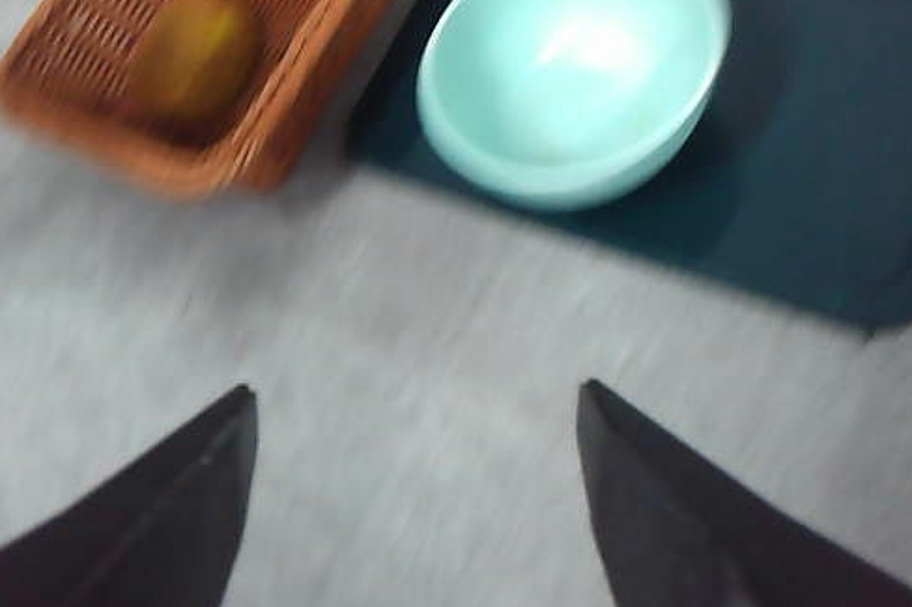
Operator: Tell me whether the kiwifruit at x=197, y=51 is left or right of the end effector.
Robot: Left, I think.
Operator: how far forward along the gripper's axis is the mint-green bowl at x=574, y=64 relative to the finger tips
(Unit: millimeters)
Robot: Estimated 284 millimeters.
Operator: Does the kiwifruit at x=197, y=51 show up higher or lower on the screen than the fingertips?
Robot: The kiwifruit at x=197, y=51 is higher in the frame.
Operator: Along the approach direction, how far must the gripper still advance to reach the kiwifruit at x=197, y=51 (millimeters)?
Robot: Approximately 327 millimeters.
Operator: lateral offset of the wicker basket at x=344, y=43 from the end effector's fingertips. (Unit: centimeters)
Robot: It's 3.5 centimeters left.
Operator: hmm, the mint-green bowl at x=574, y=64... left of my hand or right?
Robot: From what I can see, right.
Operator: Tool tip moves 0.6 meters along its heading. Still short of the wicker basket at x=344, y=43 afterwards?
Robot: no
